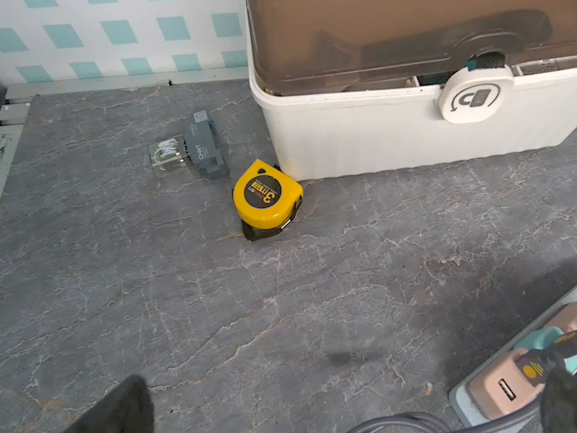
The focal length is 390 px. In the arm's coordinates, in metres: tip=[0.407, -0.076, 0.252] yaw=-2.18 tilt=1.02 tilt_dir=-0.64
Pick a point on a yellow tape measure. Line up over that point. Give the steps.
Yellow tape measure: pixel (265, 190)
Where the gripper would land: (329, 424)
Offset right in the image ≈ -0.064 m
Offset up in the image ≈ 0.179 m
Image right, in the arm's axes = (cos(yaw), sin(yaw)) = (cos(-2.18), sin(-2.18)) = (-0.572, -0.820)
Image up, in the arm's axes = (-sin(yaw), cos(yaw)) = (0.820, -0.572)
Move = offset right × image right + offset up × image up = -0.064 × (-0.572, -0.820) + 0.179 × (0.820, -0.572) = (0.183, -0.050) m
Target = tip + move = (0.407, -0.076) + (0.183, -0.050) = (0.590, -0.126) m
Distance to move = √(0.183² + (-0.050)²) = 0.190 m
Lined up before moving (within 0.02 m)? 0.190 ≥ 0.02, so no
